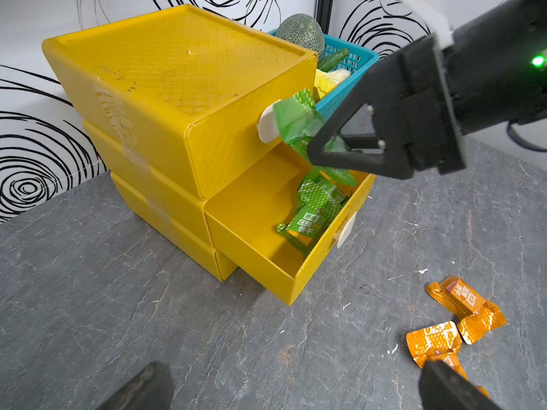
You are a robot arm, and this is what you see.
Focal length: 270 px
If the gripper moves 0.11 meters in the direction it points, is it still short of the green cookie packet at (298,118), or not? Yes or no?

yes

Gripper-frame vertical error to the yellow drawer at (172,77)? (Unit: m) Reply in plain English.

The gripper's vertical error to the yellow drawer at (172,77), expressed in its own frame, is 0.085 meters up.

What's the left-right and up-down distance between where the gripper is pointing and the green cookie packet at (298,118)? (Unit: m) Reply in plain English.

Needs 0.003 meters to the right and 0.060 meters up to point at the green cookie packet at (298,118).

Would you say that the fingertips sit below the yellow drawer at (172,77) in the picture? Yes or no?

Yes.

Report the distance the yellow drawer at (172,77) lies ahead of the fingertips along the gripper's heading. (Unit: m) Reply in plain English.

0.211 meters or so.

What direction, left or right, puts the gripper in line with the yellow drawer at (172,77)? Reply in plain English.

My answer: left.

